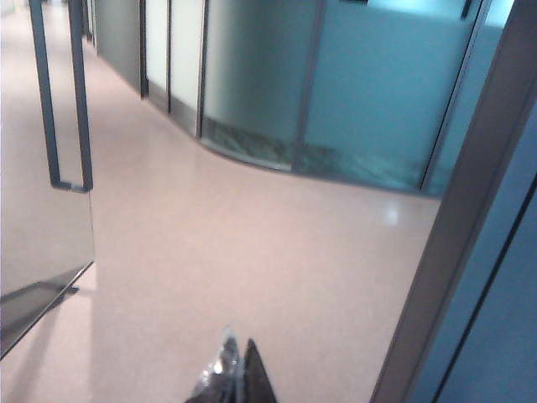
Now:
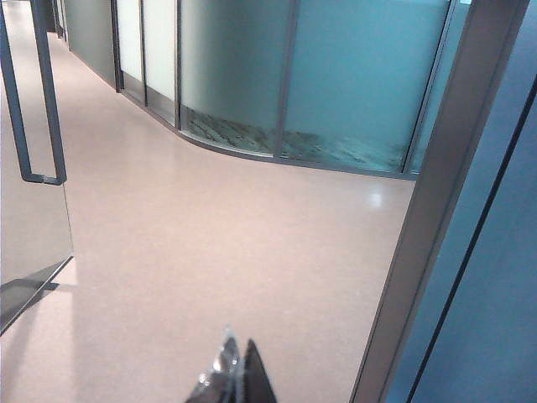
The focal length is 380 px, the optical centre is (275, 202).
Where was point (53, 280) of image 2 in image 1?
[74, 285]
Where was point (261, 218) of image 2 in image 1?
[276, 231]
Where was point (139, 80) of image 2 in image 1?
[164, 88]
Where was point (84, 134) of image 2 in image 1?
[108, 140]
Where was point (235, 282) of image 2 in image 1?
[248, 294]
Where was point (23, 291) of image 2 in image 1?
[45, 294]
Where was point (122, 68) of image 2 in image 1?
[147, 75]
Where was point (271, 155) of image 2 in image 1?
[289, 168]
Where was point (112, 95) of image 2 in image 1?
[136, 102]
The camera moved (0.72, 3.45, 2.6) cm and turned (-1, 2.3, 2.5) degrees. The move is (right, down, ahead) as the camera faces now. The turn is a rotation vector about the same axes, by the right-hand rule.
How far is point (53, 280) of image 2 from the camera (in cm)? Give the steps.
Same point in image 1: (74, 285)
Lens distortion: small
Corrected for the turn = (74, 285) rotated by (1, -2.3, -2.5) degrees = (59, 289)
Parallax in y = 289 - 280 = 9 px, too small to triangulate
Depth by eye ≈ 147.2 cm
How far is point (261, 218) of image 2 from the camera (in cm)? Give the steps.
Same point in image 1: (276, 231)
Lens distortion: small
Corrected for the turn = (276, 231) rotated by (1, -2.3, -2.5) degrees = (262, 225)
Parallax in y = 225 - 218 = 7 px, too small to triangulate
Depth by eye ≈ 208.2 cm
